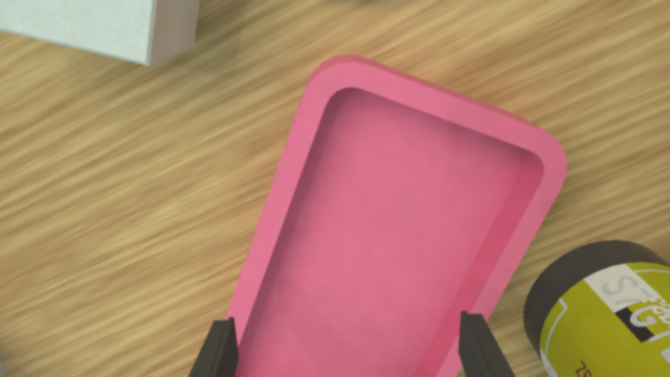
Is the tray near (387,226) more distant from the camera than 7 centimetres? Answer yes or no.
Yes
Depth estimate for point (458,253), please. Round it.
17 centimetres
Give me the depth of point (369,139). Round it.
15 centimetres
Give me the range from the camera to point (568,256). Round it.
17 centimetres
